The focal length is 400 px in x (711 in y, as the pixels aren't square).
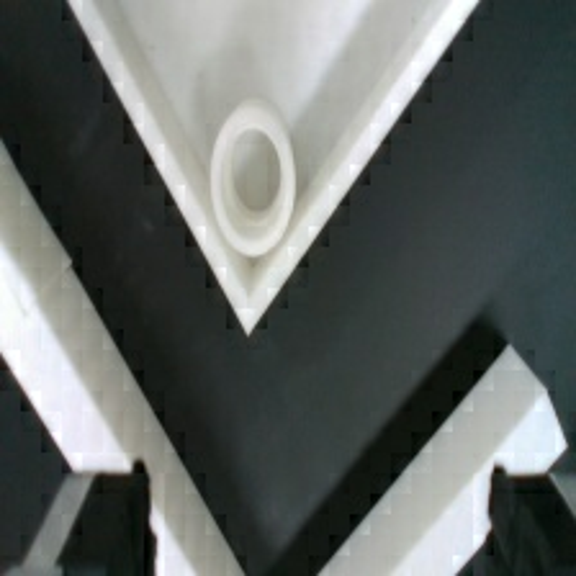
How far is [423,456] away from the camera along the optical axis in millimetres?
203

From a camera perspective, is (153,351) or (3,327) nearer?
(3,327)

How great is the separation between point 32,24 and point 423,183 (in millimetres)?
171

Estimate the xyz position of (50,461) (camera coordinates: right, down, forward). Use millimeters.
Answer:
(-120, 50, 203)

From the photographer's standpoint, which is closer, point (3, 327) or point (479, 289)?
point (3, 327)

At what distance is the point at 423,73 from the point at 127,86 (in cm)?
10.8

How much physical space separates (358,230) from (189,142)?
0.079 meters

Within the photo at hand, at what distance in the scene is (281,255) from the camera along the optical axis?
0.159m

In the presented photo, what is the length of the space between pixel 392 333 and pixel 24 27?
177mm

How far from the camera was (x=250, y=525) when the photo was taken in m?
0.211

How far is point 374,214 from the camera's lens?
0.186 meters

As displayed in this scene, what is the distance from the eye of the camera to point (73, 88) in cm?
17.2

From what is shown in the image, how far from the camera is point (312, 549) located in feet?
0.705

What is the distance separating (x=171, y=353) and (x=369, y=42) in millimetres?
120

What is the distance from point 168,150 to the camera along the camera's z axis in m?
0.153

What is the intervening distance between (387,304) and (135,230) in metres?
0.118

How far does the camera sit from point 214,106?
17.5cm

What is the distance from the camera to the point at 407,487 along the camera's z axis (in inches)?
7.92

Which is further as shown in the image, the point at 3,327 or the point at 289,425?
the point at 289,425

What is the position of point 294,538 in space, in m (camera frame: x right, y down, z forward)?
(0.001, 0.075, 0.214)

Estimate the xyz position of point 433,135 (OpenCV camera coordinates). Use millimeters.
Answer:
(63, -37, 181)
